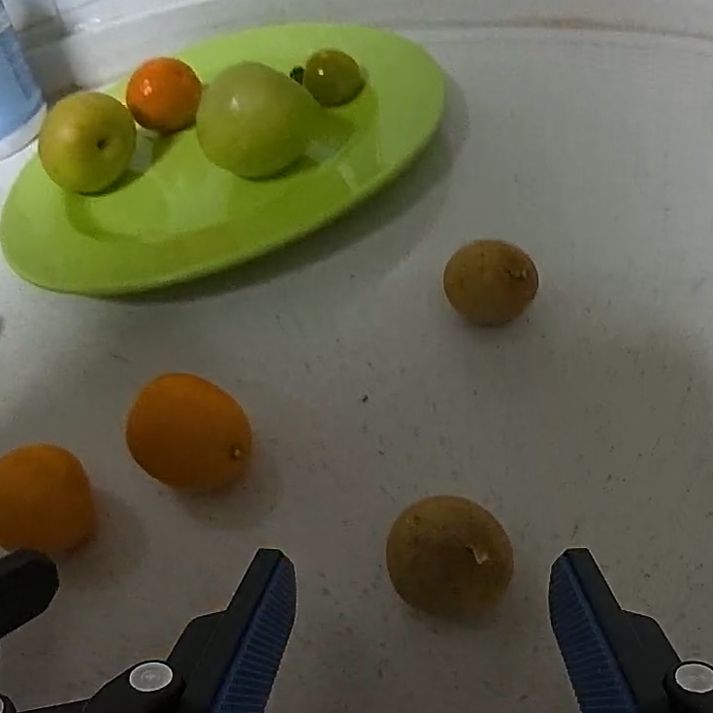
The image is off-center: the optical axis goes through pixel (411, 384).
so where's the green apple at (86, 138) relative to the camera? x, y, z please, in millimeters, axes x right, y down, z forward.
[-149, -116, 218]
